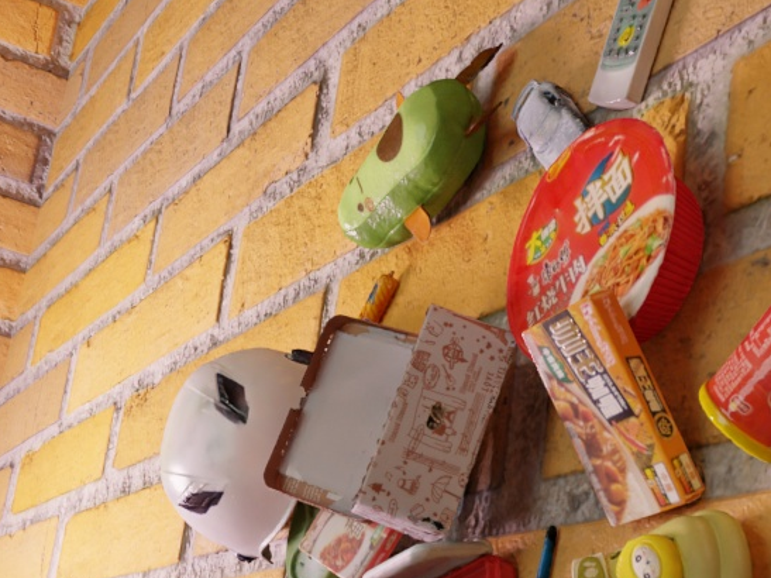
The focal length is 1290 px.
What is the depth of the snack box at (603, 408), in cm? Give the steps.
Opposite edges: (569, 306), (666, 512)
Real size: about 15.7 cm
Apparent size = sqrt((666 - 569)^2 + (512 - 306)^2) = 228 px
Distance = focal length * real size / apparent size = 1290 * 15.7 / 228 = 88.8 cm
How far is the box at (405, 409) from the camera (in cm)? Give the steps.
Opposite edges: (432, 306), (359, 518)
Real size: about 19.3 cm
Apparent size = sqrt((432 - 359)^2 + (518 - 306)^2) = 224 px
Distance = focal length * real size / apparent size = 1290 * 19.3 / 224 = 111.1 cm
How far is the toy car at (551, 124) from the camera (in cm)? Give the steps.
Opposite edges: (521, 90), (571, 144)
Real size: about 6.3 cm
Apparent size = sqrt((571 - 521)^2 + (144 - 90)^2) = 74 px
Distance = focal length * real size / apparent size = 1290 * 6.3 / 74 = 109.8 cm
